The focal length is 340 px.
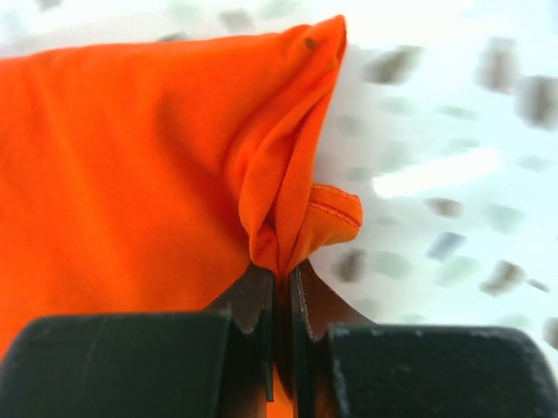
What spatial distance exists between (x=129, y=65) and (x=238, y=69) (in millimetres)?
41

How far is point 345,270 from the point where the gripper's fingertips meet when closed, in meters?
0.040

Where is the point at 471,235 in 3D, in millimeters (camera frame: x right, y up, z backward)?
(86, -10, -159)

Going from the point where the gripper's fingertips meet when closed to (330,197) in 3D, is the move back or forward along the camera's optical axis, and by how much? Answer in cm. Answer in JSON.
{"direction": "back", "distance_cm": 2.2}

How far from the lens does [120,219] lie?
0.143m

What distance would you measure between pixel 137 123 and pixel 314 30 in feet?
0.237

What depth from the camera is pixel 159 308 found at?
0.152m

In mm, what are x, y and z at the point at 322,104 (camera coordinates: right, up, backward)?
(13, 38, -119)

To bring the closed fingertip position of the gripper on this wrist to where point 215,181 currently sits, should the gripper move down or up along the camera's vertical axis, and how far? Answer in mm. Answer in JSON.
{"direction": "up", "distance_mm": 31}

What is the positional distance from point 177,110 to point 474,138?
0.395ft

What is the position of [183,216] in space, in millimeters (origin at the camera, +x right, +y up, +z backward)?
(-41, -1, -138)

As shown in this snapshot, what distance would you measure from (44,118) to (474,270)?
0.202 metres

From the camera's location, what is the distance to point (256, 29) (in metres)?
0.135

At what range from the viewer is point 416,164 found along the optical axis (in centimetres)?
14.9

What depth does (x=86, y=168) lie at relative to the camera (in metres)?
0.139

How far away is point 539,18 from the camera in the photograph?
0.411ft

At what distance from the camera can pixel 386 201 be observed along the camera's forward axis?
15.7 cm

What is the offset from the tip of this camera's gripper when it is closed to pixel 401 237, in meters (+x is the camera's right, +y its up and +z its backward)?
(0.056, 0.007, -0.013)

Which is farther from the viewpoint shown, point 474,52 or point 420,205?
point 420,205

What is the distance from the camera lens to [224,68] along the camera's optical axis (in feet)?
0.390

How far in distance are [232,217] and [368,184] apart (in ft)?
0.205

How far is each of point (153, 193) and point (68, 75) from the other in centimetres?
5.4

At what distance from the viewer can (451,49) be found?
0.431 feet

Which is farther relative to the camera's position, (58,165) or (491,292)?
(491,292)

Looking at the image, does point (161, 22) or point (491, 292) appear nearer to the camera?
point (161, 22)
